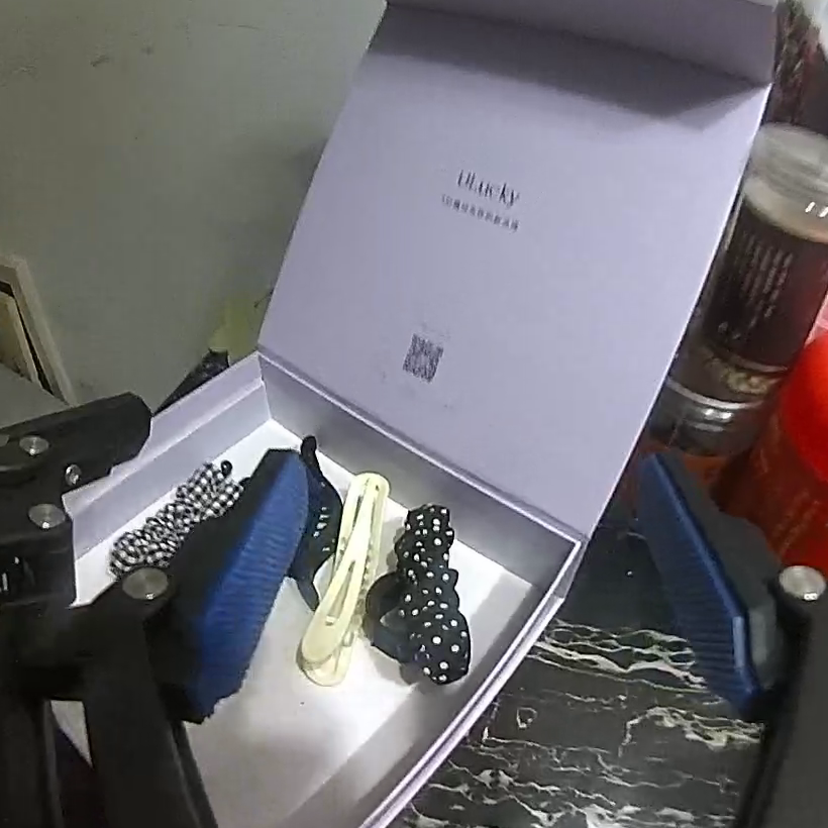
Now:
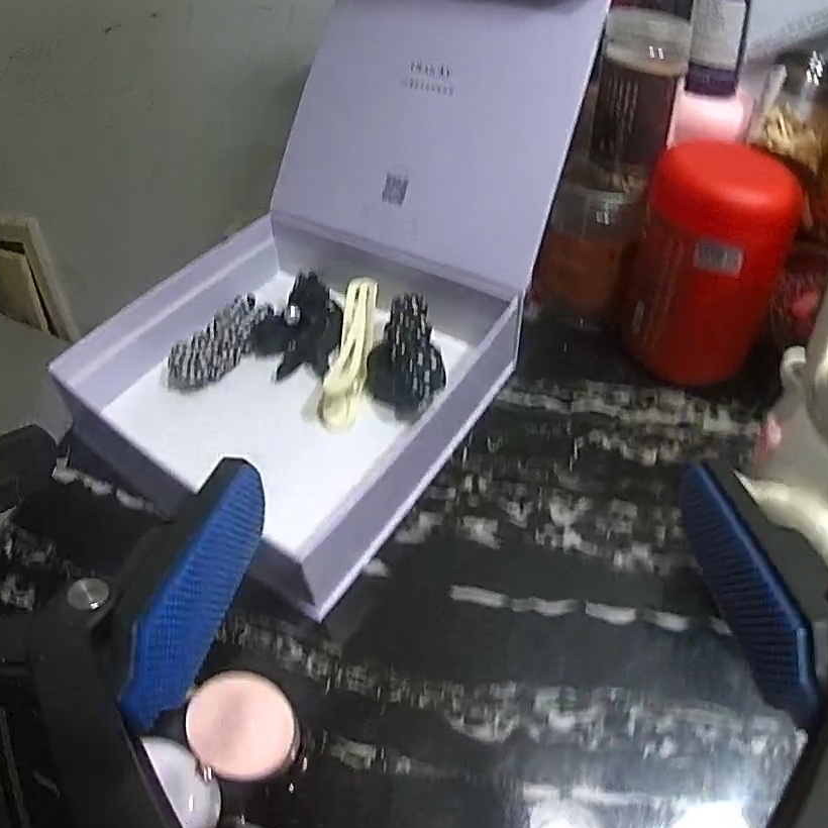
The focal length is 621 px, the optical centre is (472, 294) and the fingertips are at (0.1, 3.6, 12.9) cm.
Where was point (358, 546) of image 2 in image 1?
out of view
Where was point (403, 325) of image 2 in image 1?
[419, 551]
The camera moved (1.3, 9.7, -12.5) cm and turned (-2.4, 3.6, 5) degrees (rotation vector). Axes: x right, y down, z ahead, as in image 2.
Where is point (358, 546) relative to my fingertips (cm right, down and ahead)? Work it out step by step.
Same point in image 1: out of view, so can't triangulate
Estimated depth ≈ 29.3 cm
Right of the camera ≈ -5.8 cm
Down from the camera ≈ 12.8 cm
Offset = (right, down, depth) - fingertips = (-5.8, 12.8, 29.3) - (0.1, 3.6, 12.9) = (-5.9, 9.2, 16.4) cm
Between the fingers? no
